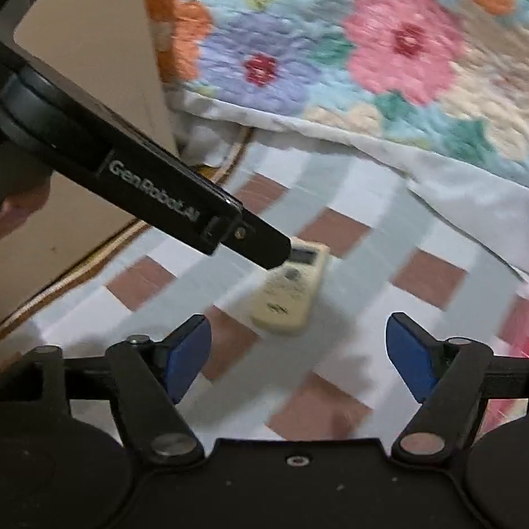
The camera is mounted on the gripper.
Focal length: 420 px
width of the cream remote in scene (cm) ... 5.6
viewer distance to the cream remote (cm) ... 42.1
